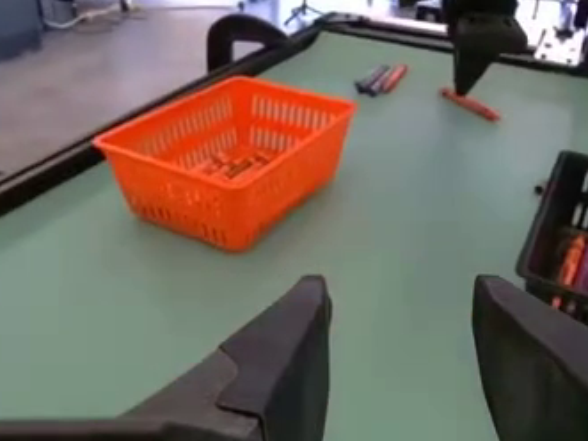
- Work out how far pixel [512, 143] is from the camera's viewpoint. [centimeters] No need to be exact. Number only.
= 53
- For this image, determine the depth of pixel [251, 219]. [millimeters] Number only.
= 373
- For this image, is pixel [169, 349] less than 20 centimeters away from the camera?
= Nope.
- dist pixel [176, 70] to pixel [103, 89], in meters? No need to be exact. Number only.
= 0.38
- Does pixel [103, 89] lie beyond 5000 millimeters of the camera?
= Nope.
